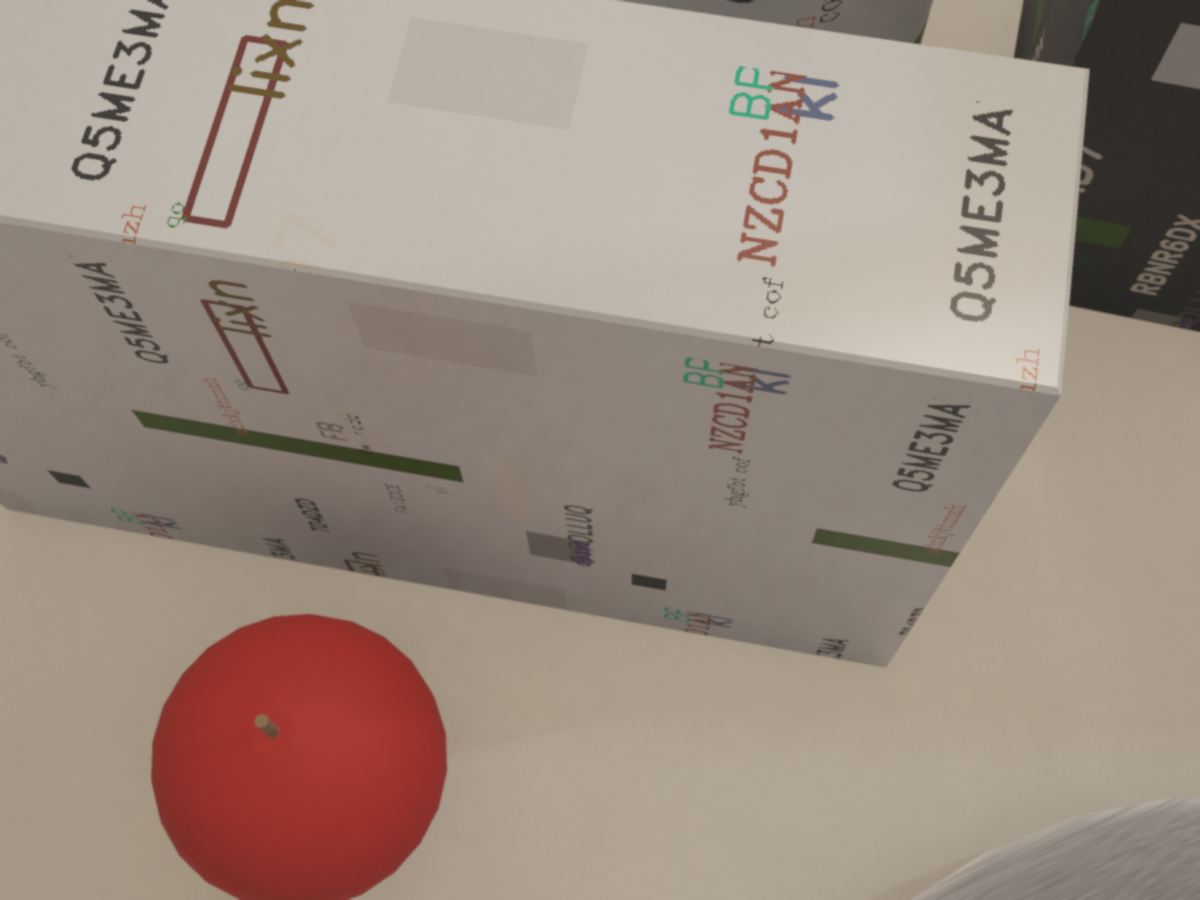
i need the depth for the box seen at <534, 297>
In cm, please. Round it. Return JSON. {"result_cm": 22}
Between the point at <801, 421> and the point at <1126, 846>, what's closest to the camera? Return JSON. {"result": "point at <801, 421>"}
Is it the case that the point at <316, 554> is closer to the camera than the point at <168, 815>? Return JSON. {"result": false}
